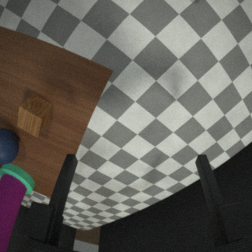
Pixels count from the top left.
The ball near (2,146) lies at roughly 6.9 in from the camera.
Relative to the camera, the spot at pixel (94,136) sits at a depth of 8.4 in.
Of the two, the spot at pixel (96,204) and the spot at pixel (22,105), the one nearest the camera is the spot at pixel (22,105).
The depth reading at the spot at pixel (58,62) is 6.0 in.
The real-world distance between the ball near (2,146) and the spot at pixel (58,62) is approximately 5.6 in.
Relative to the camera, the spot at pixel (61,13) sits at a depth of 4.8 in.
